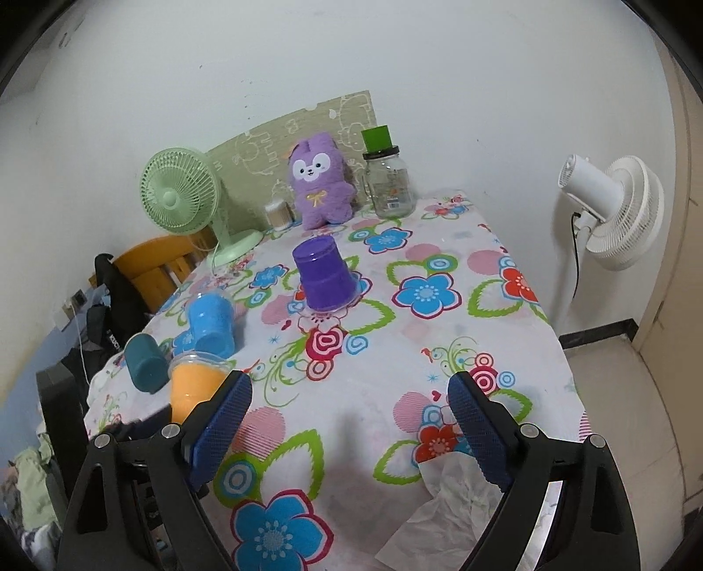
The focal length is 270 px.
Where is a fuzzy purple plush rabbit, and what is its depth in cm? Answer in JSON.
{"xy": [316, 163], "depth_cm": 53.9}
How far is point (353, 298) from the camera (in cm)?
33.6
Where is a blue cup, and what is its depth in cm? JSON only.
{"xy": [211, 312], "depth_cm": 31.3}
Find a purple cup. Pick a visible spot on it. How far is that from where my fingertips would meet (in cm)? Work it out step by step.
Where the fingertips would meet: pixel (351, 375), depth: about 12.9 cm
Purple cup: pixel (328, 282), depth: about 31.2 cm
Forward = object depth - fingertip depth = 31.2 - 12.9 = 18.3 cm
Right of the fingertips: about -2.5 cm
Down from the fingertips: about -5.7 cm
Distance = sqrt(forward^2 + right^2 + down^2) = sqrt(18.3^2 + (-2.5)^2 + (-5.7)^2) = 19.3 cm
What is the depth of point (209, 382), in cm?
22.4
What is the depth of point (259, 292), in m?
0.43
